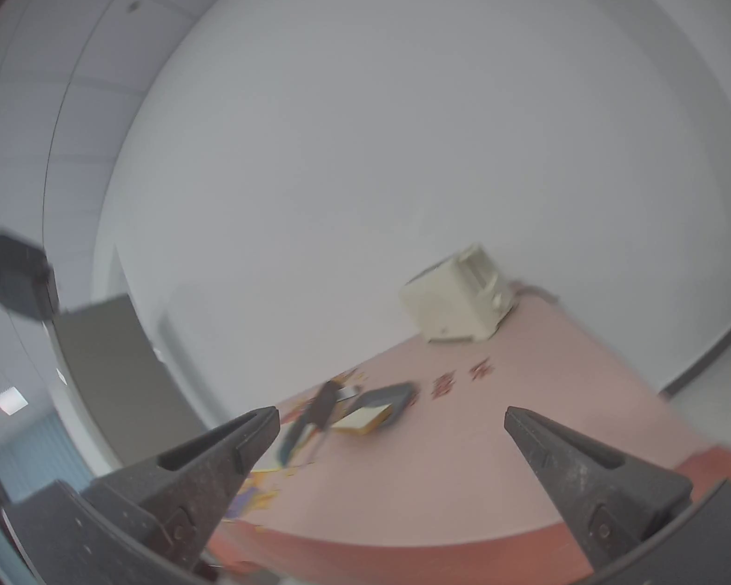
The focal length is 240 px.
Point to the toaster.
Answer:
[459,297]

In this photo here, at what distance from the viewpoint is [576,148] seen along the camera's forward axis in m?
0.328

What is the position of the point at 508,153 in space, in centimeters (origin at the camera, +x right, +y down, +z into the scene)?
(28.6, -28.8, 39.5)

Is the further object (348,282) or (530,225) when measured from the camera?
(348,282)

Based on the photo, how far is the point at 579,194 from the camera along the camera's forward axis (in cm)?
33.8

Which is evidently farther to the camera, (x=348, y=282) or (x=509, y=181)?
(x=348, y=282)

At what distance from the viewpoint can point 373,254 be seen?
557mm

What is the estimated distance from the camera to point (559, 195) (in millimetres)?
359

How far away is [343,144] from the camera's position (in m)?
0.550

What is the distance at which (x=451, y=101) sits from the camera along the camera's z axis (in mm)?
431

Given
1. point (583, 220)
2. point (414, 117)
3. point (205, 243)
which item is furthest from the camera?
point (205, 243)

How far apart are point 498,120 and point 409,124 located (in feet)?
0.657

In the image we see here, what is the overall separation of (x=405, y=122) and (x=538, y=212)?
1.187 feet

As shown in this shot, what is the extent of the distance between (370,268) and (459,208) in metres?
0.241

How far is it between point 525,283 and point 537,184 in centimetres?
20.3

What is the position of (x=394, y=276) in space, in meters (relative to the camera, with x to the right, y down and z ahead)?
(0.066, -0.036, 0.543)

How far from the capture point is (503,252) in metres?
0.425

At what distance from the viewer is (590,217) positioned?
332 millimetres
